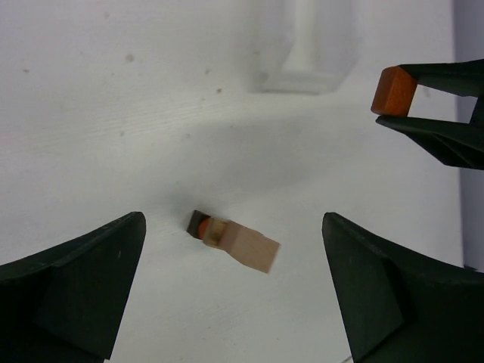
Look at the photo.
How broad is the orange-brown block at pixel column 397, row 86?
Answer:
I'd say 0.027m.
